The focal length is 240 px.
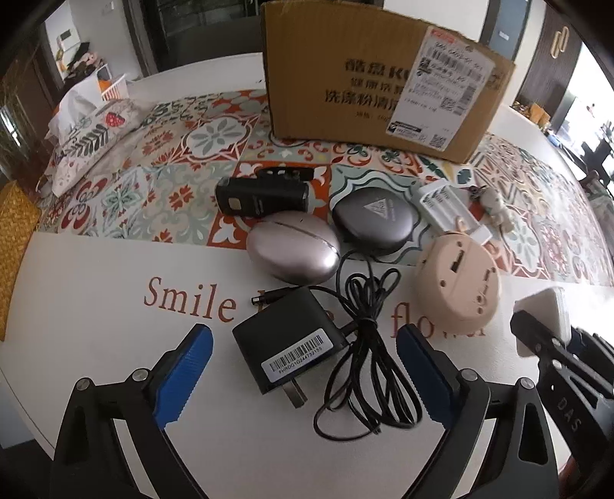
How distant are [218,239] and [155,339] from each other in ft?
0.307

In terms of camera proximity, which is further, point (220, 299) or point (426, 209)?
point (426, 209)

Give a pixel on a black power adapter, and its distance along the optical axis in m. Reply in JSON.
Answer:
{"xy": [283, 346], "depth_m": 0.117}

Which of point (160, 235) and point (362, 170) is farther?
point (362, 170)

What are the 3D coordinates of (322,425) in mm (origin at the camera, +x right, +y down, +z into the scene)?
(12, 104, 123)

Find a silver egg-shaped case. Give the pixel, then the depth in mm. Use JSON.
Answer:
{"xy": [293, 251], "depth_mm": 144}

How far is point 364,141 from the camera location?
0.738 feet

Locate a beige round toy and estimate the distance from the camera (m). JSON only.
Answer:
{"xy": [458, 284], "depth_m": 0.128}

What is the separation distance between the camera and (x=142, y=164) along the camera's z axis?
0.752ft

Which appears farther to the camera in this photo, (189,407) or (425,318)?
(425,318)

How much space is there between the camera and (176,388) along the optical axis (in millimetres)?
71

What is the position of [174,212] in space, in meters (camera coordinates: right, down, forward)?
(-0.121, -0.045, 0.193)

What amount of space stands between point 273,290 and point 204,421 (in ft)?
0.347

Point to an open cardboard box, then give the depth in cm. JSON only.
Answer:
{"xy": [380, 81], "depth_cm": 15.8}

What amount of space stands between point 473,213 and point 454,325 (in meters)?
0.141

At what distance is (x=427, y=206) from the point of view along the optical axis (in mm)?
186

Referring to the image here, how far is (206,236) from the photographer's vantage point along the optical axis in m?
0.181

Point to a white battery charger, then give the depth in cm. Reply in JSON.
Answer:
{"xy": [441, 207], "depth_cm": 18.7}

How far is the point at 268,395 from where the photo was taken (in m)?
0.132

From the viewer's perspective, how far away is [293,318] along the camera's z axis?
4.84 inches

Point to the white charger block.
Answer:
[545,319]

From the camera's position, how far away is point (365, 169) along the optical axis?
0.707 feet

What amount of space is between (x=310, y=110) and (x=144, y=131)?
278mm
